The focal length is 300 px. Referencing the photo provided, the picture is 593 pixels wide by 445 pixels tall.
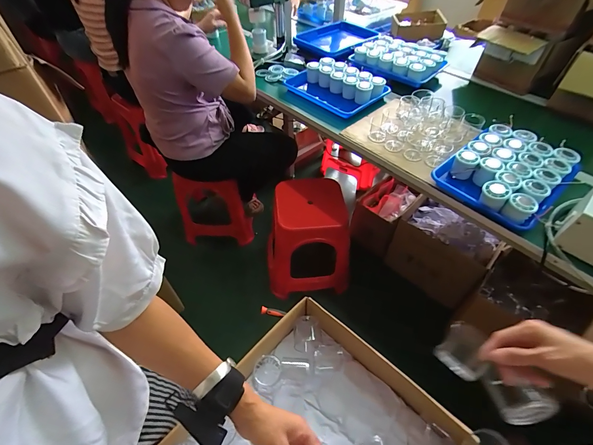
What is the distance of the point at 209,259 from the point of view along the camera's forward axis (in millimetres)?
1554

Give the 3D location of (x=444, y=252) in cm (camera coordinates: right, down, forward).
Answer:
(60.4, 12.4, 122.0)

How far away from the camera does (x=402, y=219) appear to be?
48.47 inches

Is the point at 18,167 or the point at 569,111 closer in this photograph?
the point at 18,167

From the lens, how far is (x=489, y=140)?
0.804m

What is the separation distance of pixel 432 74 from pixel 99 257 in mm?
1197

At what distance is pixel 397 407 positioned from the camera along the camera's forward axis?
563 mm

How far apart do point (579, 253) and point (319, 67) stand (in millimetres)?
944

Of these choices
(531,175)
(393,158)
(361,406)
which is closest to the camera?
(361,406)

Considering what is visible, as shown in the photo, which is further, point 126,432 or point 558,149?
point 558,149

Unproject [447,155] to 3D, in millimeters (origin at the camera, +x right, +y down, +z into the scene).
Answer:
(417, -185, 823)

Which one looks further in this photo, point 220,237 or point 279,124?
point 279,124

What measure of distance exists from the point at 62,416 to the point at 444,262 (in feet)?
4.256

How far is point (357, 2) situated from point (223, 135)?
96.2cm

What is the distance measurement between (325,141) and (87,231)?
159.8cm

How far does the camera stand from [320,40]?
1.418 meters

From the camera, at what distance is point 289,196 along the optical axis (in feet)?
3.941

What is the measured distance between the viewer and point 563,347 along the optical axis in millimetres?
343

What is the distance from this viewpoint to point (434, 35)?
1315 millimetres

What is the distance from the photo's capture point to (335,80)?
106.7 centimetres

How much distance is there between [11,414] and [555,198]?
979 millimetres

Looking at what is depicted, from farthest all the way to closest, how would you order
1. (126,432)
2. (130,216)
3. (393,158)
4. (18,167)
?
(393,158) > (126,432) > (130,216) > (18,167)

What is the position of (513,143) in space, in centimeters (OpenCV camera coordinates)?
(57.1, -20.9, 78.8)
